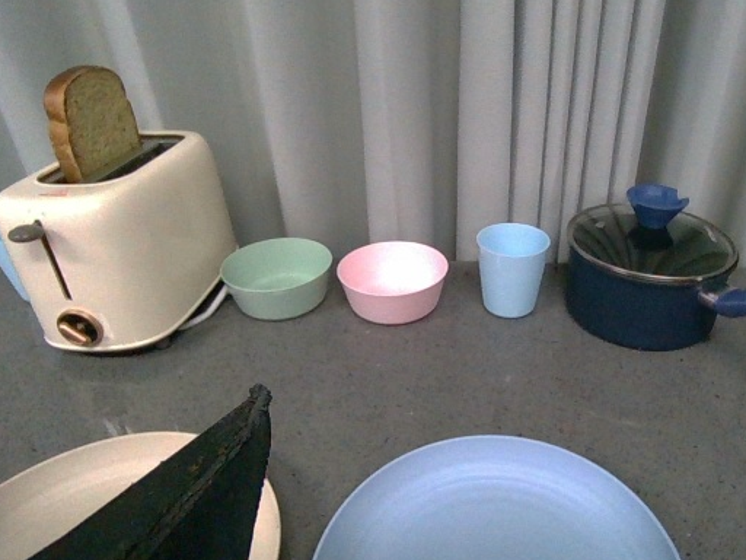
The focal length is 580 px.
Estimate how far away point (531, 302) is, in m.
0.608
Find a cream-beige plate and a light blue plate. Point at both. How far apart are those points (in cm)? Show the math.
Cream-beige plate: at (79, 498), depth ≈ 39.3 cm
Light blue plate: at (501, 541), depth ≈ 37.9 cm
Offset across the image ≈ 28.9 cm
Depth offset = 39.3 − 37.9 = 1.4 cm
Straight-line distance = √(offset across the image² + depth offset²) = √(28.9² + 1.4²) = 28.9 cm
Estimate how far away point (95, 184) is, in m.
0.490
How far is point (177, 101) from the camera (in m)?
0.639
